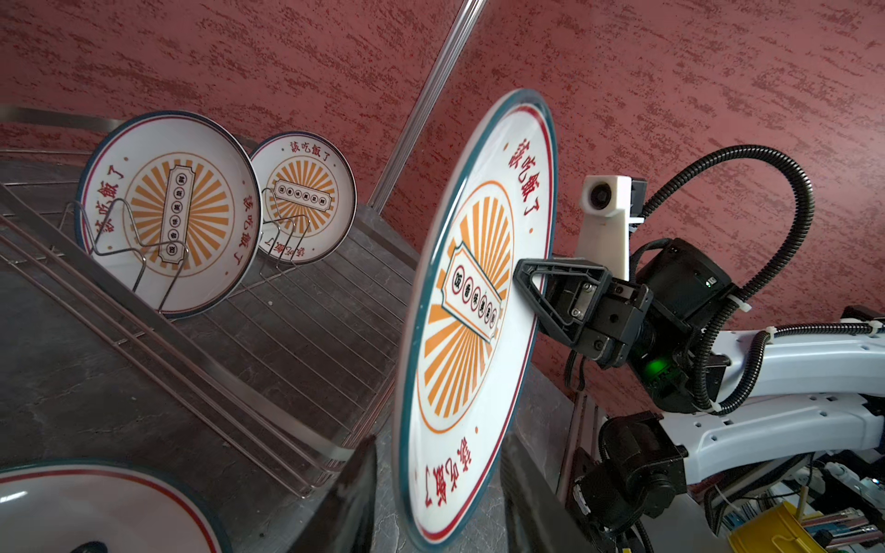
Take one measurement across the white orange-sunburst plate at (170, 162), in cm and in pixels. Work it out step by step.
Real span: about 18.0 cm
Edge pixels: (99, 145), (247, 267)
Span in the image = sqrt((247 - 99)^2 + (267 - 145)^2) = 192 px
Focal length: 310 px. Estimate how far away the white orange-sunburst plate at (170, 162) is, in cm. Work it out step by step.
Distance = focal length * real span / span in the image = 310 * 18.0 / 192 = 29.1 cm
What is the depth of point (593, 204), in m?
0.269
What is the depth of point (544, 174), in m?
0.192
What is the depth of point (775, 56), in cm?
53.0
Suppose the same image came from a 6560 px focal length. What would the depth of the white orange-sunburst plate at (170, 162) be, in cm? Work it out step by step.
Distance = focal length * real span / span in the image = 6560 * 18.0 / 192 = 615.0 cm
